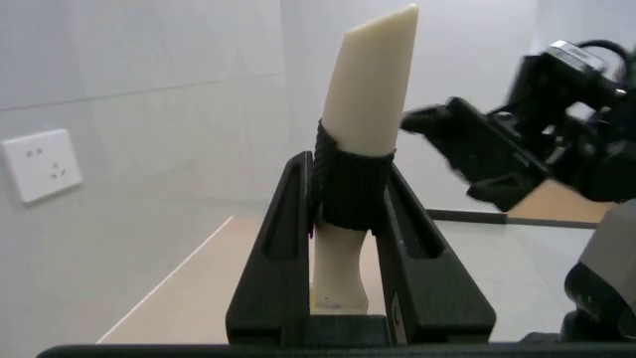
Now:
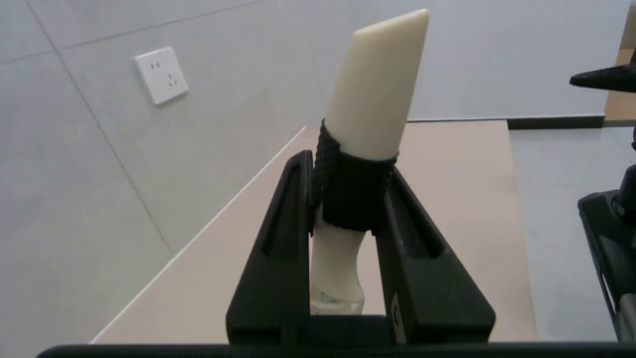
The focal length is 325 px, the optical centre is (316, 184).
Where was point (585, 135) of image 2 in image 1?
[493, 230]
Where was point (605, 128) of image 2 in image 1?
[508, 225]
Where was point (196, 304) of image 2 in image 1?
out of view
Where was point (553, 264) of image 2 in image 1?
out of view
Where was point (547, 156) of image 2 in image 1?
[463, 249]
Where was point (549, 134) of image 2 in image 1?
[463, 227]
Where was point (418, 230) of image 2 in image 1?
on the gripper
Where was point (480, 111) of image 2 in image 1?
hidden
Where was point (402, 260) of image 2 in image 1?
on the gripper
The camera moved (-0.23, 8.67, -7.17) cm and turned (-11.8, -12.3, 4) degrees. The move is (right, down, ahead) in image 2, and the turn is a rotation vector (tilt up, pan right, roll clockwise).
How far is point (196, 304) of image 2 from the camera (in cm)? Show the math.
In image 1: out of view, so can't triangulate
Depth ~ 51.8 cm
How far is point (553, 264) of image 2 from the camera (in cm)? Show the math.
In image 1: out of view, so can't triangulate
Depth ~ 130.7 cm
